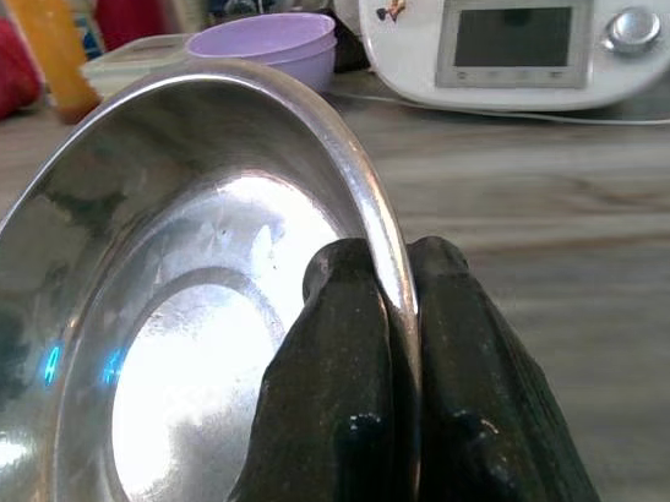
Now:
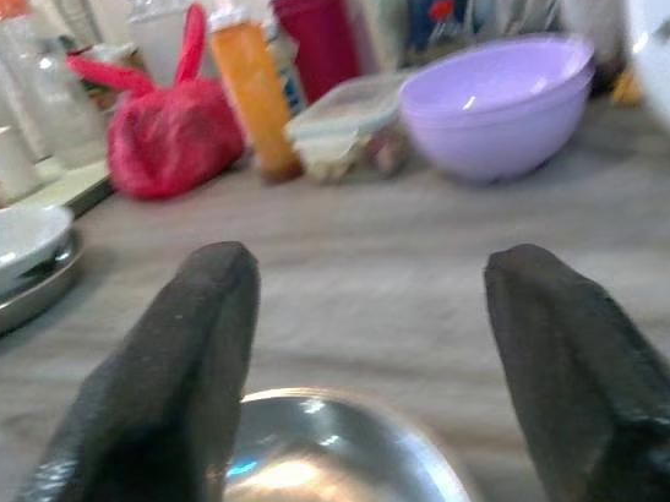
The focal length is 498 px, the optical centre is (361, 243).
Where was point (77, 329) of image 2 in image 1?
out of view
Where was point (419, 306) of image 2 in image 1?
hidden
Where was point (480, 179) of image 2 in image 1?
hidden
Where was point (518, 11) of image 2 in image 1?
out of view
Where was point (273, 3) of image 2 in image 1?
out of view
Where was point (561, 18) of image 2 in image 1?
[333, 3]
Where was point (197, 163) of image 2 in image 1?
out of view
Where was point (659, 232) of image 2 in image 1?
[368, 149]
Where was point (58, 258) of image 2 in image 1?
out of view
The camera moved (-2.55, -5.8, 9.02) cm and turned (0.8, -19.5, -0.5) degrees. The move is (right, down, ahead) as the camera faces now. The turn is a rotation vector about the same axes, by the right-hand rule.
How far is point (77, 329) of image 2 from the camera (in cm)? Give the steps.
In image 1: out of view, so can't triangulate
Depth ≈ 32.8 cm
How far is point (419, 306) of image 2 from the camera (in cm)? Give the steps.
In image 1: hidden, so can't triangulate
Depth ≈ 25.3 cm
